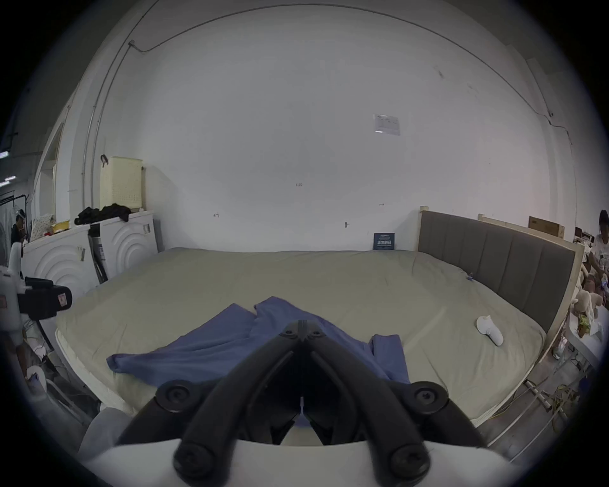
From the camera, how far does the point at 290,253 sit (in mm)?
1187

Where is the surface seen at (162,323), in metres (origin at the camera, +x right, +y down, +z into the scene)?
(-0.465, 0.259, 0.429)

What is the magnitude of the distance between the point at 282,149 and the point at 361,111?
66.9 centimetres

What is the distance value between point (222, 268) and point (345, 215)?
2.914 feet

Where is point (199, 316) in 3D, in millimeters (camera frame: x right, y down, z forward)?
(-346, 239, 499)

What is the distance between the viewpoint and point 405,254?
1110mm

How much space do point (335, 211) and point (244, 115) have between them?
39.93 inches

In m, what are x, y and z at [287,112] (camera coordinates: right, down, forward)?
(-0.126, -0.964, 1.089)

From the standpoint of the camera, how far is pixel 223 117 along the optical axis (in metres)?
1.09

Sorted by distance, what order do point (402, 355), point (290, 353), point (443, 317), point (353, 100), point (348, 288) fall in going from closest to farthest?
point (290, 353) → point (402, 355) → point (443, 317) → point (348, 288) → point (353, 100)

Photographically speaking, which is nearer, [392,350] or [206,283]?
[392,350]

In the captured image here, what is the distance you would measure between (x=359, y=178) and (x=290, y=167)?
502 mm

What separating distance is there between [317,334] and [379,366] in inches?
14.22

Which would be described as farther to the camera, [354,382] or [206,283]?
[206,283]

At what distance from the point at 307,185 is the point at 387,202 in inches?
23.92

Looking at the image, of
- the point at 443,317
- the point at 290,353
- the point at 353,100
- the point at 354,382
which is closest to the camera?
the point at 354,382

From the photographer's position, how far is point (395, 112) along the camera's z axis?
1060 millimetres

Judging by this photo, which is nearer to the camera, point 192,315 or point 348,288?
point 192,315

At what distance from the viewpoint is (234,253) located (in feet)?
3.85

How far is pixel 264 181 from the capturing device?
121.5 cm

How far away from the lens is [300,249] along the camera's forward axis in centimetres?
132.4

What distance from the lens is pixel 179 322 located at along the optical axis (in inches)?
17.73

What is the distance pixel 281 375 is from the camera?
0.07 m
